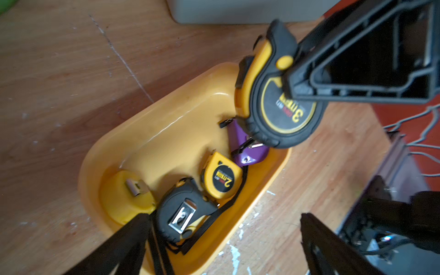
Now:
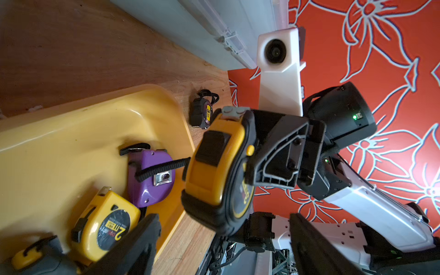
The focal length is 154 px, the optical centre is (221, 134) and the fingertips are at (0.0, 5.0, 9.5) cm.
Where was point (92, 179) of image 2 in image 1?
[206, 146]
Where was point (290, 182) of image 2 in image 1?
[406, 91]
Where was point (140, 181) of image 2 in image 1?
[238, 145]
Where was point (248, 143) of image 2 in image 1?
[278, 56]
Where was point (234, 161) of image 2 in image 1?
[257, 76]
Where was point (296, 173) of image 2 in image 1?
[424, 73]
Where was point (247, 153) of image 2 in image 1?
[278, 66]
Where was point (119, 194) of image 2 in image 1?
[222, 154]
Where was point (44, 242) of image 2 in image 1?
[187, 178]
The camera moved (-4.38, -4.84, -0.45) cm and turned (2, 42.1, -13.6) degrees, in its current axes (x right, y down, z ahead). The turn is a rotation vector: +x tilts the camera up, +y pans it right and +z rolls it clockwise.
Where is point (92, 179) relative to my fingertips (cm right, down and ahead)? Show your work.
Same point in image 1: (206, 146)
Lens distortion: small
Without the rotation = (206, 146) rotated by (-2, -42.1, 13.6) degrees = (48, 135)
Shift in x = 48 − 92 = -44 px
Pixels from centre = 48 − 221 = -173 px
Depth = (focal length × move right − pixels from centre × move ahead) ÷ shift = (154 × (-4.38) − (-173) × (-0.45)) ÷ (-44) = (-674.52 − 77.85) ÷ (-44) = -752.37 ÷ (-44) = 17.1 cm
Right of the camera ≈ -14.3 cm
Down from the camera ≈ 4.7 cm
Offset = (right, down, depth) − fingertips = (-14.3, 4.7, 17.1) − (0.0, 5.0, 9.5) = (-14.3, -0.3, 7.6) cm
Is that point where the fingertips would close? no
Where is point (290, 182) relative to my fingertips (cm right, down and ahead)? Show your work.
Same point in image 1: (406, 91)
Lens distortion: small
Without the rotation = (406, 91) rotated by (-2, -42.1, 13.6) degrees = (246, 129)
Shift in y = 129 − 182 = -53 px
Pixels from centre = 129 − 134 = -5 px
Depth = (focal length × move down − pixels from centre × move ahead) ÷ shift = (154 × (-4.84) − (-5) × (-0.45)) ÷ (-53) = (-745.36 − 2.25) ÷ (-53) = -747.61 ÷ (-53) = 14.1 cm
Right of the camera ≈ 6.3 cm
Down from the camera ≈ 4.2 cm
Offset = (right, down, depth) − fingertips = (6.3, 4.2, 14.1) − (0.0, 5.0, 9.5) = (6.3, -0.8, 4.6) cm
Is that point where the fingertips would close? no
